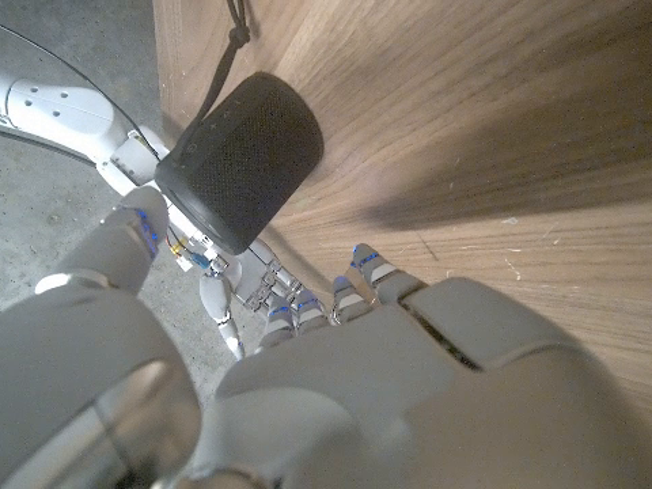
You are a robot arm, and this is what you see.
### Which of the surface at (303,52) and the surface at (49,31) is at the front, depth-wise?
The surface at (303,52).

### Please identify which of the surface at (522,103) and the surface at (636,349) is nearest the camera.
The surface at (522,103).

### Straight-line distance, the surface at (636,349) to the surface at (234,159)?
Around 0.260 metres.

